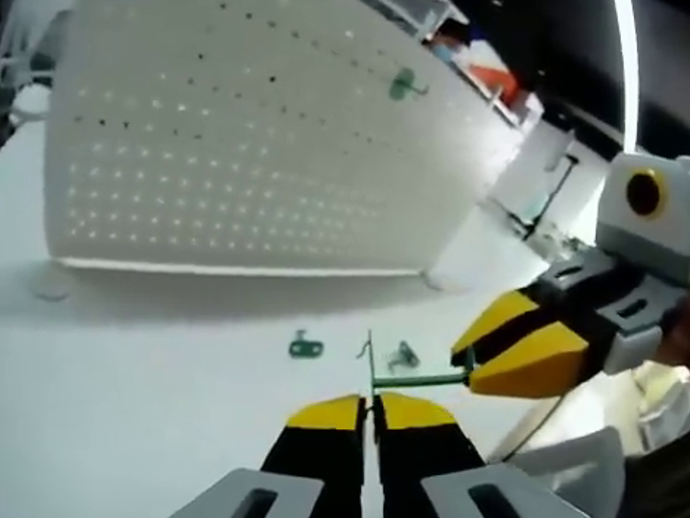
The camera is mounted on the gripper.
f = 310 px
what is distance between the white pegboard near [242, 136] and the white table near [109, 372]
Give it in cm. 27.2 cm
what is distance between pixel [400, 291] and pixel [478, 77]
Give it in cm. 414.0 cm
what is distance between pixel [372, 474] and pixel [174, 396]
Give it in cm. 20.8 cm
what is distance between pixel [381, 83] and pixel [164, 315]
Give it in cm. 36.6 cm
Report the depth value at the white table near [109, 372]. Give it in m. 0.220 m
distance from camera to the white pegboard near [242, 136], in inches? 11.7 in
